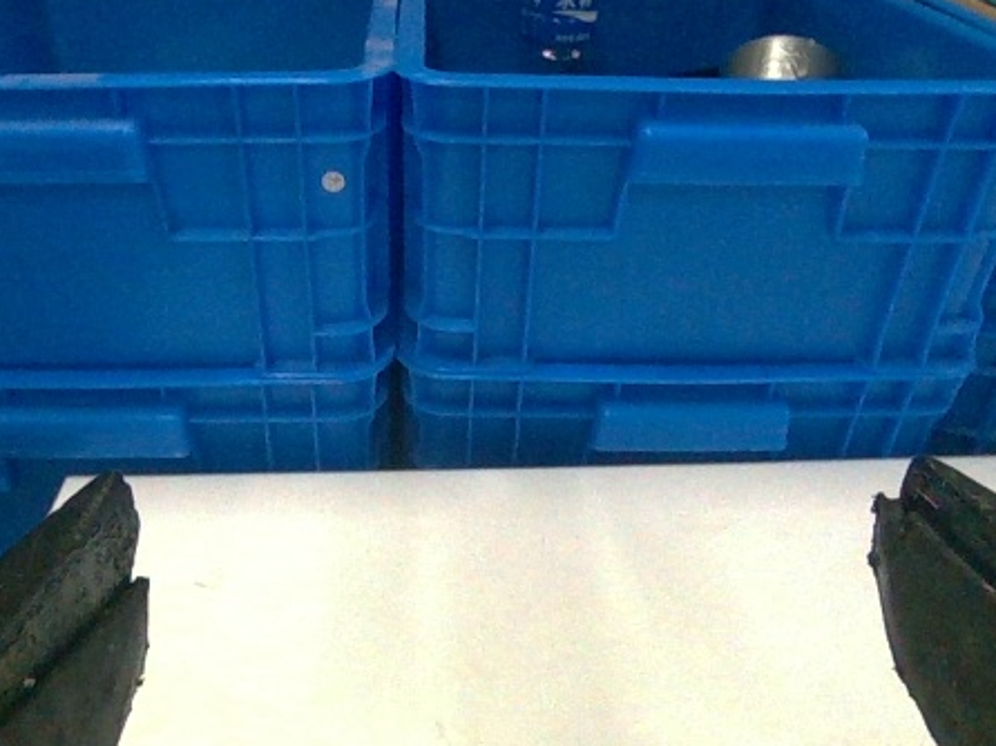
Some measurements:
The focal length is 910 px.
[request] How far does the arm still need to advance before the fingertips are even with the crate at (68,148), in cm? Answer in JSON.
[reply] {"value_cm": 29.5}
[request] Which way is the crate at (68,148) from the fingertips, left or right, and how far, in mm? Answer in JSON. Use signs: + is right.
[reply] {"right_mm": -167}
